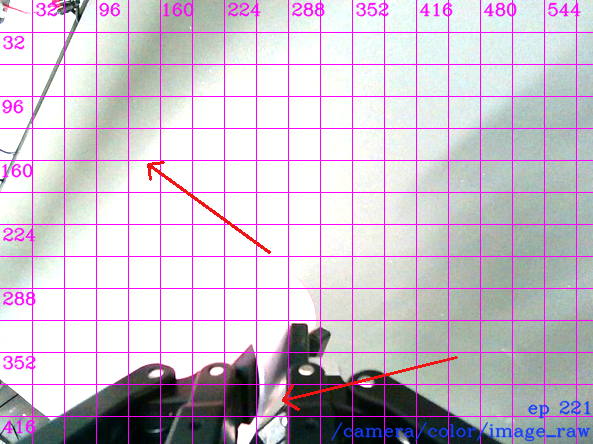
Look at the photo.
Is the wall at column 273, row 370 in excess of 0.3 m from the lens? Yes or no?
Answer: No.
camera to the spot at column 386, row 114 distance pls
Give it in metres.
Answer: Around 0.484 m.
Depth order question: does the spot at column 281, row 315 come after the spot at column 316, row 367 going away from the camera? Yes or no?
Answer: Yes.
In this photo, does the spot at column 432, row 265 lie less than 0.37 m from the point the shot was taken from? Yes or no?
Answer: No.
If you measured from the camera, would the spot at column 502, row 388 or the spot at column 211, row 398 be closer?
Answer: The spot at column 211, row 398.
